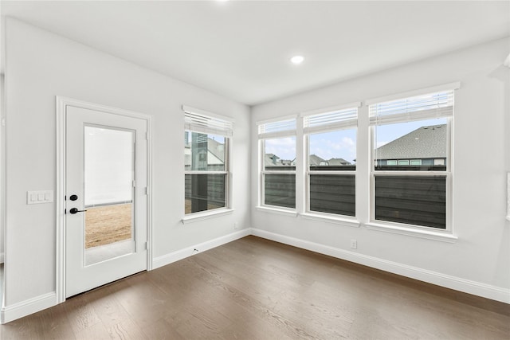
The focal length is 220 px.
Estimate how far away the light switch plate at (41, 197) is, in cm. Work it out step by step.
Edges: (26, 197), (53, 196)
Actual span ≈ 27.0 cm
Span in the image = √((53 − 26)² + (197 − 196)²) = 27 px
Distance = focal length × actual span ÷ span in the image = 220 × 27.0 ÷ 27 = 220.0 cm
